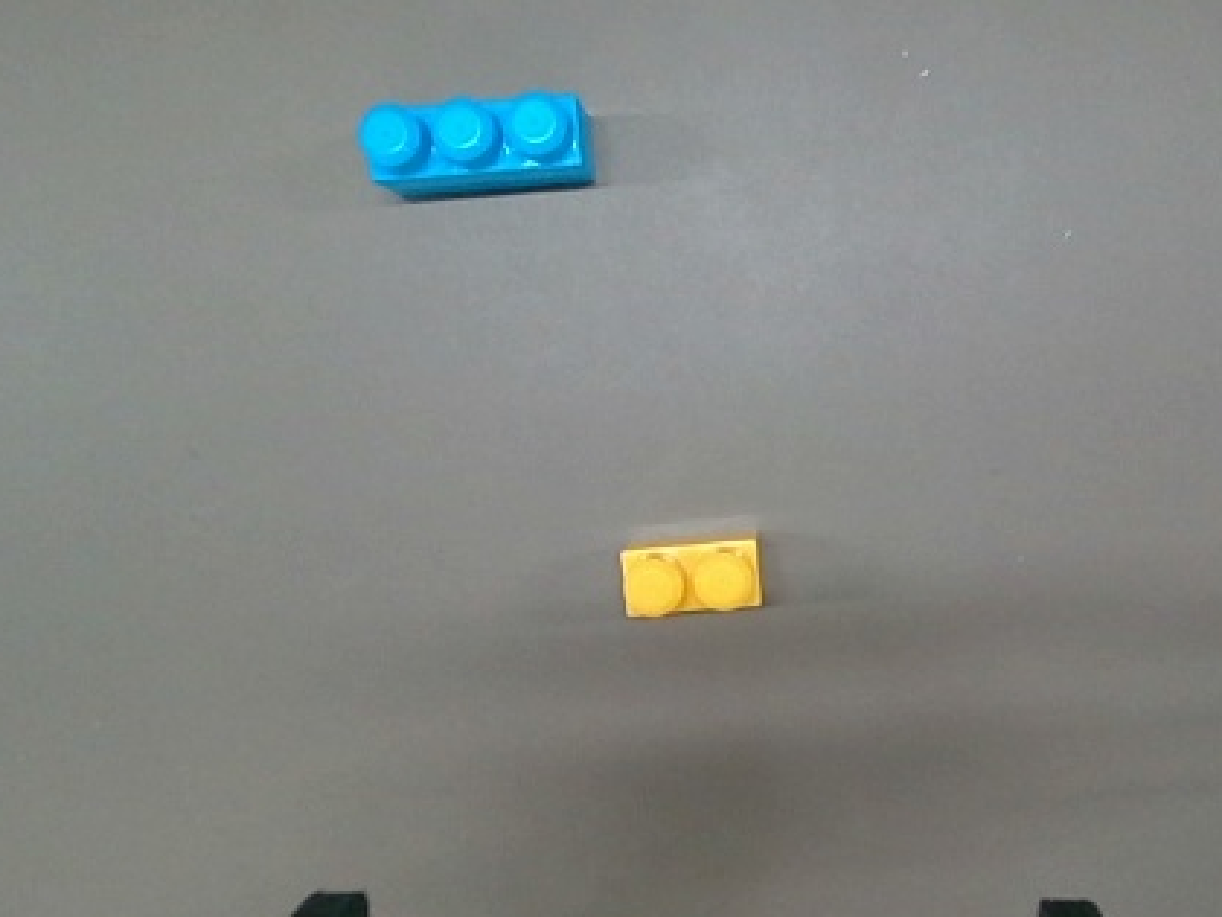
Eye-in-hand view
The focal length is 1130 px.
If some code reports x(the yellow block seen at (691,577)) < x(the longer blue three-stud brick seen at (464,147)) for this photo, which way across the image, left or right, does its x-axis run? left
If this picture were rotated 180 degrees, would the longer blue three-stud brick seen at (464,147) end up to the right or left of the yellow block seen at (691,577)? right
